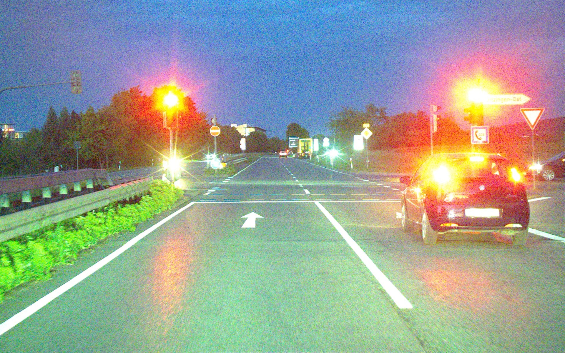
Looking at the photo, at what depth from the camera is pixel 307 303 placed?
10.1 metres

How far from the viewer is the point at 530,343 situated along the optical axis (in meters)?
8.01

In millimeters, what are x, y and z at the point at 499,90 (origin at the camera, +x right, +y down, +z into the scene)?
(9197, -3438, 42403)

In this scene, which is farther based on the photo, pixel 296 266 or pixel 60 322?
pixel 296 266

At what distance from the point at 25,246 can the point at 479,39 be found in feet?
83.9

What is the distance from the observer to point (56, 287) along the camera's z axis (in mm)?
11208

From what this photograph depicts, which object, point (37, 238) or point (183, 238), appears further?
point (183, 238)

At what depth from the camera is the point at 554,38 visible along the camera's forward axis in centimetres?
3471

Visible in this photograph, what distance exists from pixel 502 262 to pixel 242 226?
7286 millimetres

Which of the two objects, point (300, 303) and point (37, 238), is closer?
point (300, 303)

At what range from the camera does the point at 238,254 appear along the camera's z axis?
1467 centimetres

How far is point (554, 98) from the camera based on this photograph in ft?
114

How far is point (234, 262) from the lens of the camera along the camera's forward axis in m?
13.6

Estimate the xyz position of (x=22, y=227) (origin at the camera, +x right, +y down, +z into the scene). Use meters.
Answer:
(-3.30, 0.69, 12.89)

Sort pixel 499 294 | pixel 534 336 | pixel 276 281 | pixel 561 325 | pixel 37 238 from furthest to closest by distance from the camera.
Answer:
pixel 37 238
pixel 276 281
pixel 499 294
pixel 561 325
pixel 534 336

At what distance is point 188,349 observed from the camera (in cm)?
773

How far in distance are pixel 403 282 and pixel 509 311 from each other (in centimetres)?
206

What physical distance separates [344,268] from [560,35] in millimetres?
24055

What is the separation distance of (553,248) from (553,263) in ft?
7.47

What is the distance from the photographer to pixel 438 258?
1427 centimetres

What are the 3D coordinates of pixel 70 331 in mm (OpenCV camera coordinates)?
(-1764, 1325, 8471)

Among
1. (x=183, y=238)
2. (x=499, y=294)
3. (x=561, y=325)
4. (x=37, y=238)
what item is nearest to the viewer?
(x=561, y=325)

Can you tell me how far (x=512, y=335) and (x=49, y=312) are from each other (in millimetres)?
4195
